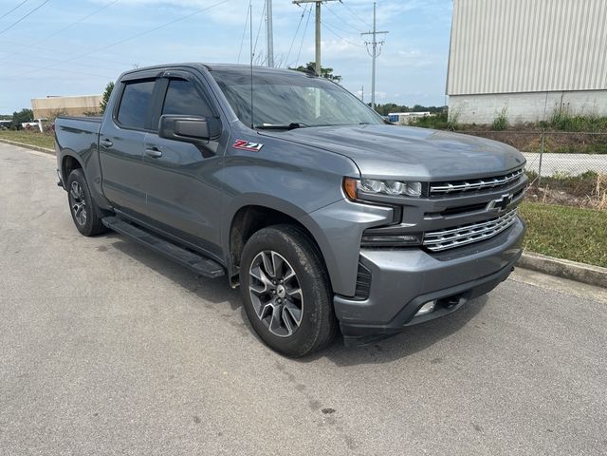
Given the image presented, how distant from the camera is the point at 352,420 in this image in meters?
2.62

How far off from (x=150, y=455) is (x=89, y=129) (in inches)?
168

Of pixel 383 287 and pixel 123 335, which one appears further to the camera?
pixel 123 335

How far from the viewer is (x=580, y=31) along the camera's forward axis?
2486cm

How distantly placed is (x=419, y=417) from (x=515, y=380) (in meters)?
0.78

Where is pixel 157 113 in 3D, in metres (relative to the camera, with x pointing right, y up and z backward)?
(-1.33, 1.04, -4.36)

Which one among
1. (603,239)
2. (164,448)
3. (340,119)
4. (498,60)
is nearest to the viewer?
(164,448)

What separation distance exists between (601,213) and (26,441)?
290 inches

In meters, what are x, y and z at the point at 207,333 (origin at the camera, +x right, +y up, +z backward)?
(-0.72, -0.79, -3.60)

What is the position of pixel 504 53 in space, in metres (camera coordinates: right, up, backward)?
(11.15, 9.67, -26.61)

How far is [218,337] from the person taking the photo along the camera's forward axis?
354 cm

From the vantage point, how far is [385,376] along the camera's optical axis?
9.98 feet

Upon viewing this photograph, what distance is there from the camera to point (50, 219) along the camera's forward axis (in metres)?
7.32

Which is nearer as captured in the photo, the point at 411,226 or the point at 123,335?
the point at 411,226

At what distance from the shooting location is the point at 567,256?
4.84 m

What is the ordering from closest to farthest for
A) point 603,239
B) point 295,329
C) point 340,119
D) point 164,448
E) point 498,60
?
point 164,448
point 295,329
point 340,119
point 603,239
point 498,60

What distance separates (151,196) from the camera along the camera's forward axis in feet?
14.3

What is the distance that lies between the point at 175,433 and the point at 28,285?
292 cm

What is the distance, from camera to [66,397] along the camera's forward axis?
2.82 metres

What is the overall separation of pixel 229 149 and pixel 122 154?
73.0 inches

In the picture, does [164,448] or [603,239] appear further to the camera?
[603,239]

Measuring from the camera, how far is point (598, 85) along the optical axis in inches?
986

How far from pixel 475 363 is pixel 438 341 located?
0.34 m
